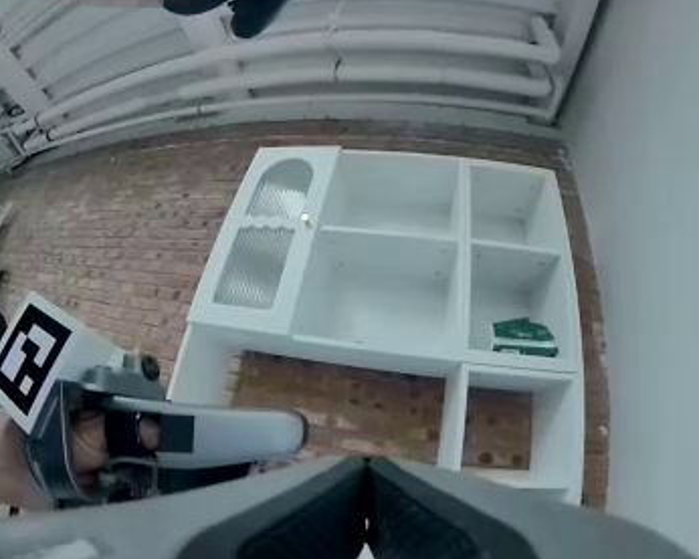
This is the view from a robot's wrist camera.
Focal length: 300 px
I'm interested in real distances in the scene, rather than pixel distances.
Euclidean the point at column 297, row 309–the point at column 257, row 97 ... 1.50 metres.
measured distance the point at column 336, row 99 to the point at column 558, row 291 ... 1.43 metres.
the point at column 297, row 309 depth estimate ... 0.77 metres.
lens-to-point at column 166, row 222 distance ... 1.44 metres.
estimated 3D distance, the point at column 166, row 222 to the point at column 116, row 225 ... 0.40 metres.
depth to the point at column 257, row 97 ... 1.64 metres.
